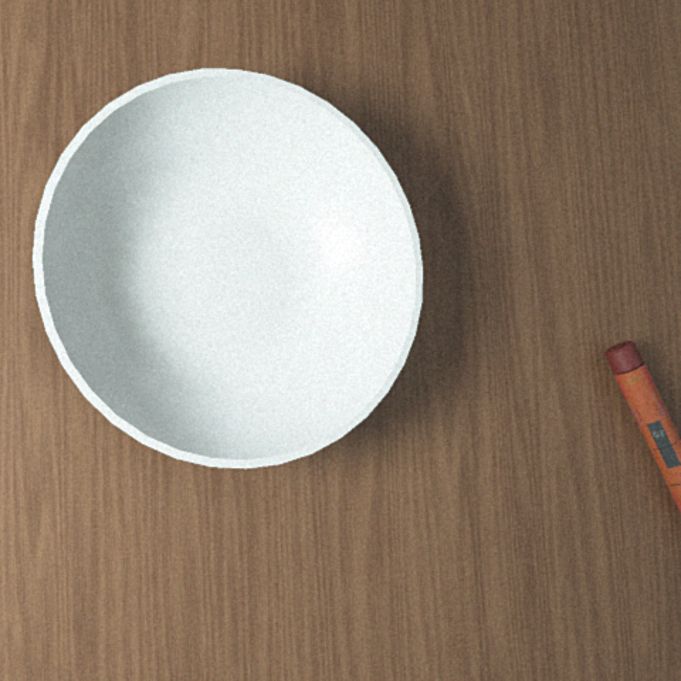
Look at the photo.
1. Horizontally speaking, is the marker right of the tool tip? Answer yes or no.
Yes
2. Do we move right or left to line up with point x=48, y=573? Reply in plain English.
Left, I think.
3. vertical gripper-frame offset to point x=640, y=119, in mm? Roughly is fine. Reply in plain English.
54 millimetres up.
